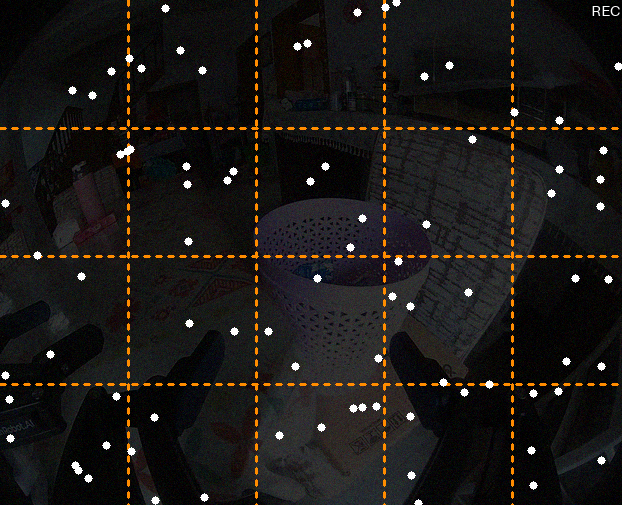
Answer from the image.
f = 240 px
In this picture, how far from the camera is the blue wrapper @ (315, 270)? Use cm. 39.8
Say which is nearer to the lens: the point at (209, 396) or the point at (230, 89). point at (209, 396)
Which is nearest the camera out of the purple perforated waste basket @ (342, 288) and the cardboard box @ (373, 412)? purple perforated waste basket
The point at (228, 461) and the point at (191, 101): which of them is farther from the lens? point at (191, 101)
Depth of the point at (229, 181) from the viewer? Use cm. 298.4
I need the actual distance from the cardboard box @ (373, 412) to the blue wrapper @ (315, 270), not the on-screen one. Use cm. 25.8
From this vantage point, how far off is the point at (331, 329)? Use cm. 22.6
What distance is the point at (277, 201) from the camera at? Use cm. 231.3
